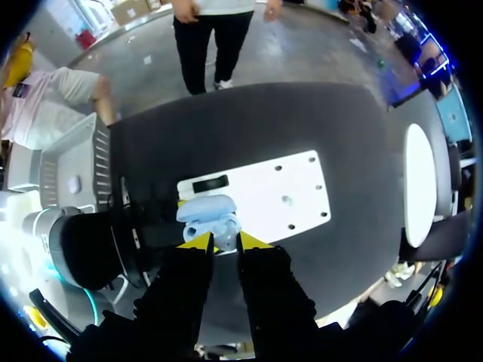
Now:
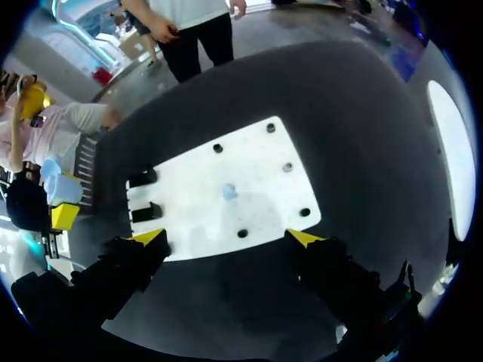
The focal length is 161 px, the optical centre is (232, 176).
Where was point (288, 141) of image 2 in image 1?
[320, 170]
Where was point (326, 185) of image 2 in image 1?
[334, 199]
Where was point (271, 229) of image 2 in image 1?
[307, 223]
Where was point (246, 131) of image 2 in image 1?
[297, 158]
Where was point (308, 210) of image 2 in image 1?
[326, 213]
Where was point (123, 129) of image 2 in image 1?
[158, 119]
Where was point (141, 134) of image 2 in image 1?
[191, 133]
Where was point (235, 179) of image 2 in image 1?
[289, 191]
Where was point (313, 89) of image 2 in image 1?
[336, 133]
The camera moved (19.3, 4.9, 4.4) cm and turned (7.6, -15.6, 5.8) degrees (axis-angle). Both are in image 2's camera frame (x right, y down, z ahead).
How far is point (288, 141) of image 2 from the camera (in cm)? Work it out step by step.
Same point in image 1: (320, 170)
Lens distortion: too large to triangulate
Estimated depth ≈ 20.6 cm
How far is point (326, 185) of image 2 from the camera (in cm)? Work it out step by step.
Same point in image 1: (334, 199)
Lens distortion: too large to triangulate
Estimated depth ≈ 18.2 cm
